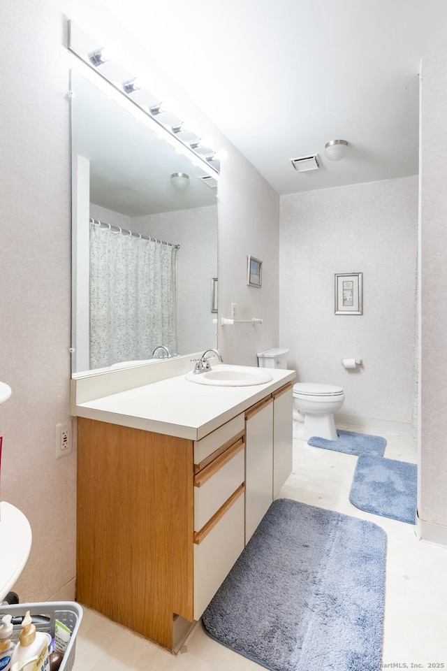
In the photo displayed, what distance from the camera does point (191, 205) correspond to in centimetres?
201

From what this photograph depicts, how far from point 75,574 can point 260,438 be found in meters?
0.91

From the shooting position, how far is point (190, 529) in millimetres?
1063

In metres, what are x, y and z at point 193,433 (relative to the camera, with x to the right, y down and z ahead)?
(-0.09, 0.29, 1.04)

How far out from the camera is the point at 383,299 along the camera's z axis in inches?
126

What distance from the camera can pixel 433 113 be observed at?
1637mm

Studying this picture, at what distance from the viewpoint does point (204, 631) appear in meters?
1.22

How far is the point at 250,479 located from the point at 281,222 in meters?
2.82

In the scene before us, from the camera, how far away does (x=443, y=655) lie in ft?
3.67

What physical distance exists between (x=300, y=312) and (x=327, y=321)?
29cm

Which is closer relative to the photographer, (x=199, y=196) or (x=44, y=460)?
(x=44, y=460)

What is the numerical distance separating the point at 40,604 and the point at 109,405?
58cm

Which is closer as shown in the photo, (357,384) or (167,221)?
(167,221)

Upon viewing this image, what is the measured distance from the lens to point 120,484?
47.3 inches

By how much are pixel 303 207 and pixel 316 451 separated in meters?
2.33

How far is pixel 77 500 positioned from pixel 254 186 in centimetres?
260

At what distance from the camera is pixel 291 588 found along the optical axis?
1.39 meters

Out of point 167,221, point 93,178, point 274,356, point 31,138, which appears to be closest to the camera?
point 31,138

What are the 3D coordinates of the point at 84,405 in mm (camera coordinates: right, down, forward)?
(-518, 258, 1282)

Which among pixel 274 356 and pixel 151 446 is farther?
pixel 274 356

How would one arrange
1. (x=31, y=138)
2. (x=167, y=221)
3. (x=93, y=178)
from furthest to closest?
(x=167, y=221)
(x=93, y=178)
(x=31, y=138)

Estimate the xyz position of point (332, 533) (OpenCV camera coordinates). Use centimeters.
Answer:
(55, 100, 174)

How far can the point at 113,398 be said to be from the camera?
139cm
